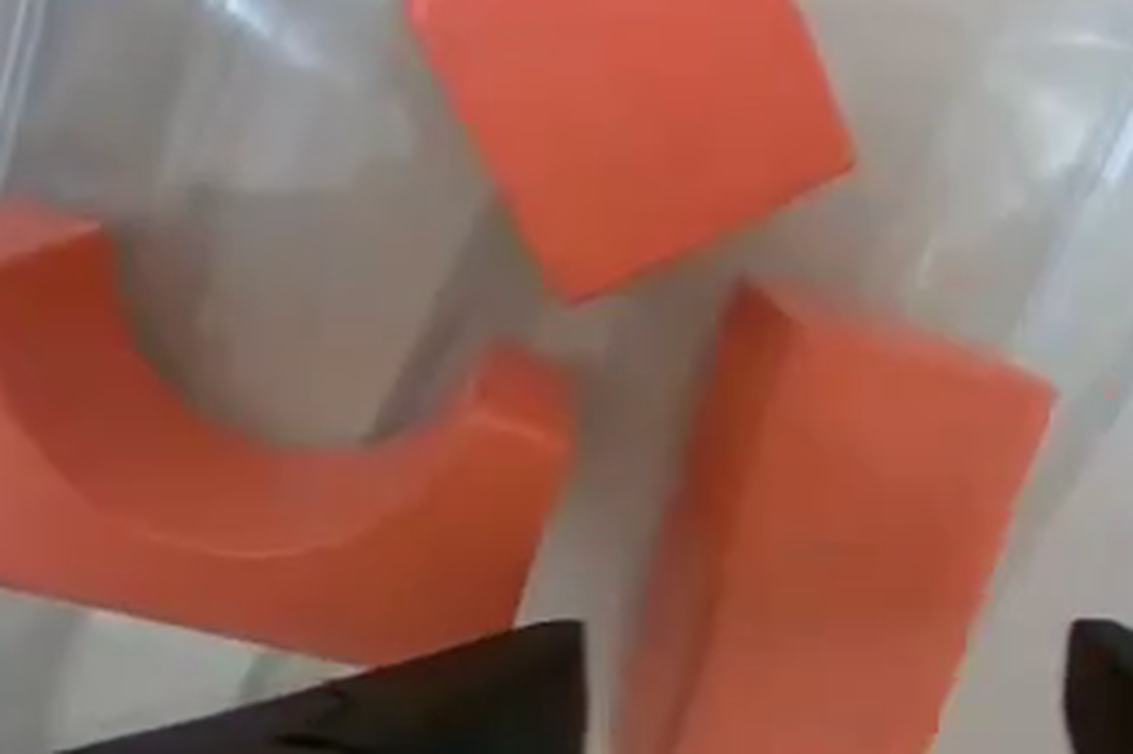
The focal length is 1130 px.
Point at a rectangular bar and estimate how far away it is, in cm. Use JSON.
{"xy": [828, 582], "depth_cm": 11.9}
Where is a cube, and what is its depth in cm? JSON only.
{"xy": [630, 71], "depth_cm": 9.4}
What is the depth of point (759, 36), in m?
0.094
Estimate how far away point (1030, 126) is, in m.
0.139
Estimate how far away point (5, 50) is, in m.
0.117
